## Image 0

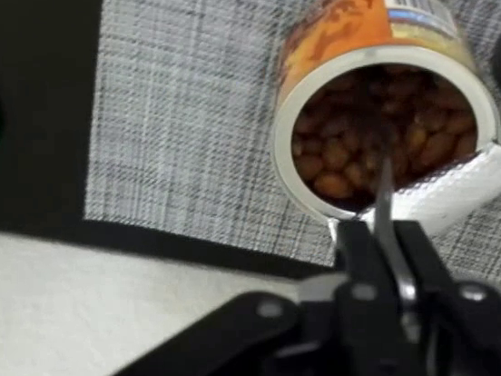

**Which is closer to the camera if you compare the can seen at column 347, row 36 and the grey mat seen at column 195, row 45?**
can

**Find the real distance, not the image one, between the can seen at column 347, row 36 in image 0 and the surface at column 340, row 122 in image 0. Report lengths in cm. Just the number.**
3.4

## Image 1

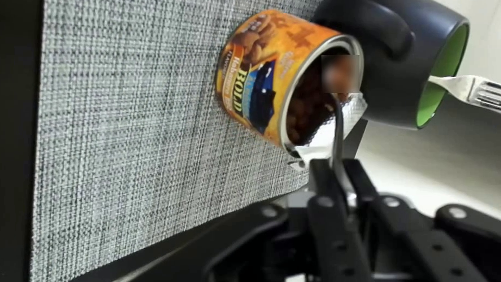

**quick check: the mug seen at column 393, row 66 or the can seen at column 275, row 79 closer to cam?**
can

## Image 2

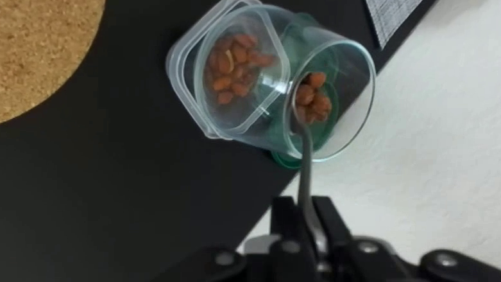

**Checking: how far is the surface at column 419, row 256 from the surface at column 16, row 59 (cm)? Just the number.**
31.2

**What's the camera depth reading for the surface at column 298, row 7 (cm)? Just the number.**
40.6

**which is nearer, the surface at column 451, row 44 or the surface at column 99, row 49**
surface at column 99, row 49

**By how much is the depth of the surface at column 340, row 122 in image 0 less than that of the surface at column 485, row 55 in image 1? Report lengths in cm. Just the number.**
31.0

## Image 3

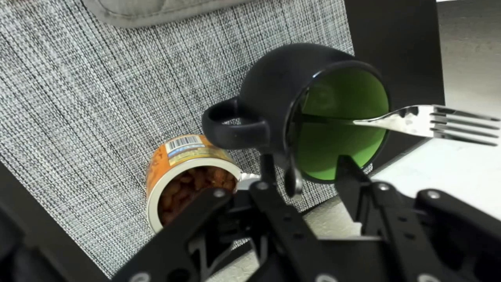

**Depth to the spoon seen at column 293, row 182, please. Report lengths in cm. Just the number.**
17.8

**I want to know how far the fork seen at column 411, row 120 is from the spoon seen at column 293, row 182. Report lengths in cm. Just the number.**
8.7

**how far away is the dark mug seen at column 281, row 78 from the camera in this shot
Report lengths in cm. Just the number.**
18.9

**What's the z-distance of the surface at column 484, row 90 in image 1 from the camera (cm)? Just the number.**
31.3

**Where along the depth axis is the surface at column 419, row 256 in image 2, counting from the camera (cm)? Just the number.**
36.8

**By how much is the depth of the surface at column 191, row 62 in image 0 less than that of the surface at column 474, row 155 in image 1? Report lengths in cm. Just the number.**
43.8

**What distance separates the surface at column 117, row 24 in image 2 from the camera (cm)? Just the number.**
29.9

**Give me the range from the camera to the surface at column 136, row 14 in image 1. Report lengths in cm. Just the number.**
19.9

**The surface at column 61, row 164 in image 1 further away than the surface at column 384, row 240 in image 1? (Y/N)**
Y.

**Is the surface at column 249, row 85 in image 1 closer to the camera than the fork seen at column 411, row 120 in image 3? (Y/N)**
N.

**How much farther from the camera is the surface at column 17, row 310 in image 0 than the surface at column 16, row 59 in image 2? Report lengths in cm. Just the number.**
8.4

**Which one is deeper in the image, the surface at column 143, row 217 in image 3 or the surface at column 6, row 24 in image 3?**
surface at column 143, row 217 in image 3

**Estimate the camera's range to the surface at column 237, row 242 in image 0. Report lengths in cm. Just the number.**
36.5

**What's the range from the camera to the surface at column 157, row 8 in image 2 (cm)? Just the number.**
31.5

